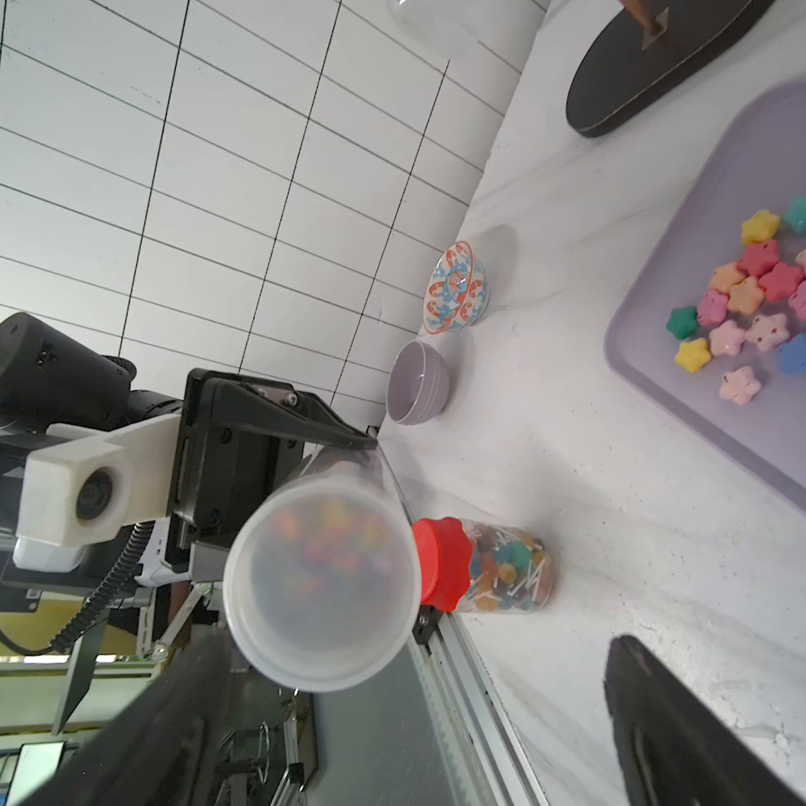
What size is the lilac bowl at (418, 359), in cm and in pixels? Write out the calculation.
True size ≈ 10.4 cm
Edges: (409, 424), (429, 345)
Size in the image = √((429 − 409)² + (424 − 345)²) = 81 px
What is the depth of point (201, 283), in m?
0.681
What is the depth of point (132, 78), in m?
0.565
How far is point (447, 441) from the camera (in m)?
0.632
